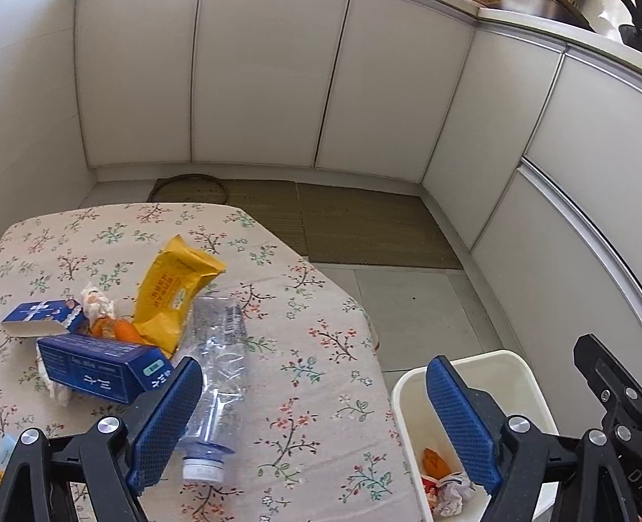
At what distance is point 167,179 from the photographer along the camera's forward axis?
959 millimetres

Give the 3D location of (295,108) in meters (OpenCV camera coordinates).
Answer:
(-0.074, -0.458, 0.854)

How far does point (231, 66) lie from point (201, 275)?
709mm

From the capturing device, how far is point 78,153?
2.459ft

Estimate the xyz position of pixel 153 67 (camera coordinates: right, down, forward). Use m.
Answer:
(-0.472, -0.564, 0.671)

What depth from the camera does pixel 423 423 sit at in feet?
1.53

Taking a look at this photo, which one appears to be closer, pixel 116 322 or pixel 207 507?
pixel 207 507

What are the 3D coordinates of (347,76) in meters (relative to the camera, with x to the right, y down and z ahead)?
(0.078, -0.542, 0.801)

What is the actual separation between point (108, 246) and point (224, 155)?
2.160 ft

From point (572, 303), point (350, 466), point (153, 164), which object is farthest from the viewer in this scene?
point (153, 164)

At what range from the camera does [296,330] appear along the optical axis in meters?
0.34

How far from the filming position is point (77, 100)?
0.66 metres

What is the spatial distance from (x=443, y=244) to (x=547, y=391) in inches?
23.39

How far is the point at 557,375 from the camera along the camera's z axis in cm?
47.4

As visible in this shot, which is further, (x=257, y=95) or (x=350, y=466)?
(x=257, y=95)

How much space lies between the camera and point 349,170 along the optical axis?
1035mm

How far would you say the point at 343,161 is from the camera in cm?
101.0

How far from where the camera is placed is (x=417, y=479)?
8.86 inches

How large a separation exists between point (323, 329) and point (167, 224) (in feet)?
0.88

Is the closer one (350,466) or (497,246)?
(350,466)

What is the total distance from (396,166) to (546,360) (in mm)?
784

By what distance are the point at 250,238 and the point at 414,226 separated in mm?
725

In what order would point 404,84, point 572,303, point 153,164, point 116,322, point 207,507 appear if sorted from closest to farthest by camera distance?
point 207,507, point 116,322, point 572,303, point 404,84, point 153,164
